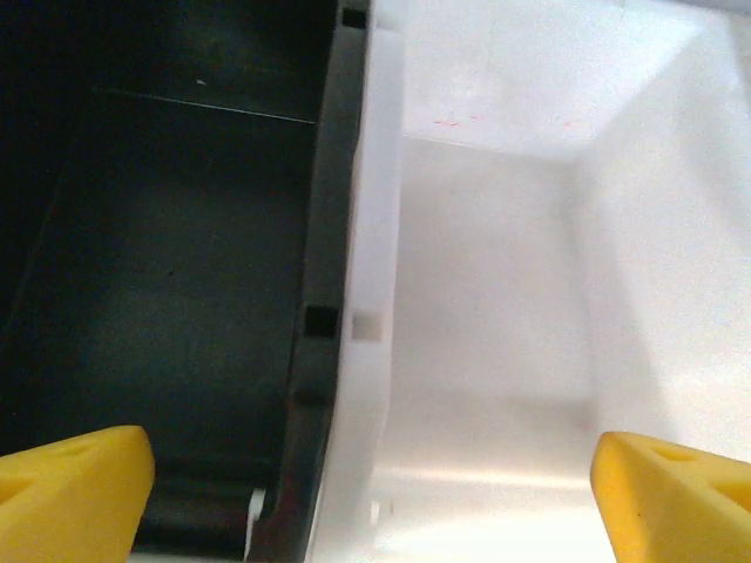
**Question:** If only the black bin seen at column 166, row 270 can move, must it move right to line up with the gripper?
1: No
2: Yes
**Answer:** 2

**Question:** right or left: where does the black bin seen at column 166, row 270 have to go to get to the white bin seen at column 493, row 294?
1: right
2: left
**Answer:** 1

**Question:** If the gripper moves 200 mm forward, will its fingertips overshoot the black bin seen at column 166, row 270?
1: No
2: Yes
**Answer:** 2

